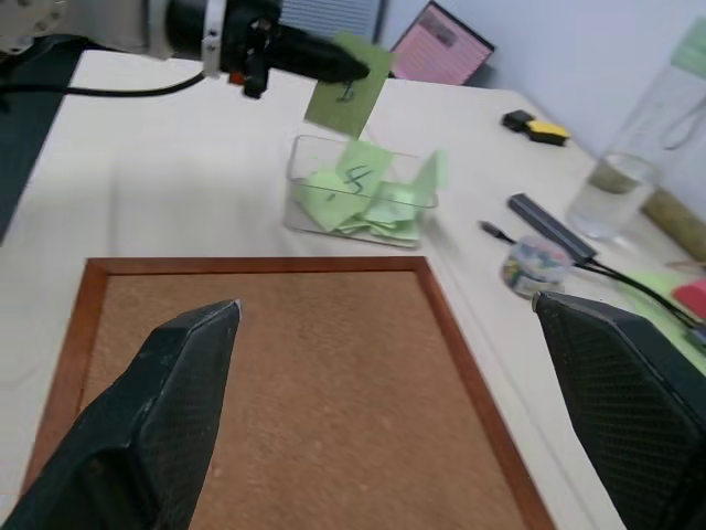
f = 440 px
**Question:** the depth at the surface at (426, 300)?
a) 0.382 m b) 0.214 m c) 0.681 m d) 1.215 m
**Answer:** a

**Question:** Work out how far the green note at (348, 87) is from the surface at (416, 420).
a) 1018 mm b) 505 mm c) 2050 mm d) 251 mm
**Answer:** d

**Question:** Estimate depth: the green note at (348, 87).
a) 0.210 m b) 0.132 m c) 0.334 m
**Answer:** c

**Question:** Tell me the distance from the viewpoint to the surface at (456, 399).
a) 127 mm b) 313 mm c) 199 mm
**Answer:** b

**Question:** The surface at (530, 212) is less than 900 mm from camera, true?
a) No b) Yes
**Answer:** b

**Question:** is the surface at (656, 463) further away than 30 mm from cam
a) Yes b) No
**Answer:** a

